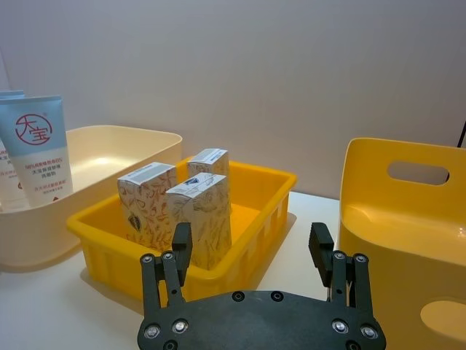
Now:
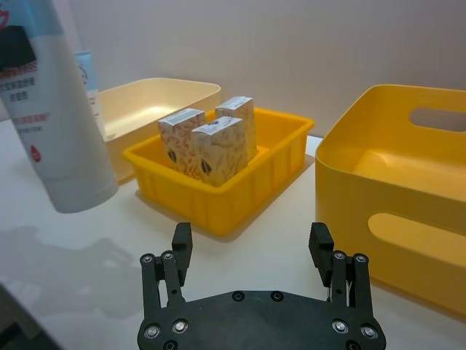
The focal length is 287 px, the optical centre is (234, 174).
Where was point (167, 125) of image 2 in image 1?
[130, 184]
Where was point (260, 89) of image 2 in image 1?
[227, 140]
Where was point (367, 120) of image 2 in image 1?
[348, 174]
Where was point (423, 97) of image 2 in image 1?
[400, 150]
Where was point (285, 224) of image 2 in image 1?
hidden
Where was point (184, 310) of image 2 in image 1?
on the gripper
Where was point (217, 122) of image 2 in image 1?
[196, 180]
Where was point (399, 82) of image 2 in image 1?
[374, 135]
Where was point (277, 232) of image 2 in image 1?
hidden
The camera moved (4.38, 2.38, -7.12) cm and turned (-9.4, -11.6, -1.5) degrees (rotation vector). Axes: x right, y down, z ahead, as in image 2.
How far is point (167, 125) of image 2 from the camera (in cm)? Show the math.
Same point in image 1: (130, 184)
Lens distortion: small
Without the rotation = (130, 184) rotated by (9.4, 11.6, 1.5) degrees = (192, 135)
Disparity in x = 192 − 167 = 25 px
Pixels from centre = 192 − 234 = -42 px
Depth = (focal length × move right − pixels from centre × move ahead) ÷ disparity = (287 × 4.38 − (-42) × (-7.12)) ÷ 25 = (1257.06 − 299.04) ÷ 25 = 958.02 ÷ 25 = 38.3 cm
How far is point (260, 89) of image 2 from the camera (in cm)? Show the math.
Same point in image 1: (227, 140)
Lens distortion: small
Without the rotation = (227, 140) rotated by (9.4, 11.6, 1.5) degrees = (288, 90)
Disparity in x = 288 − 260 = 28 px
Pixels from centre = 288 − 234 = 54 px
Depth = (focal length × move right − pixels from centre × move ahead) ÷ disparity = (287 × 4.38 − 54 × (-7.12)) ÷ 28 = (1257.06 − (-384.48)) ÷ 28 = 1641.54 ÷ 28 = 58.6 cm
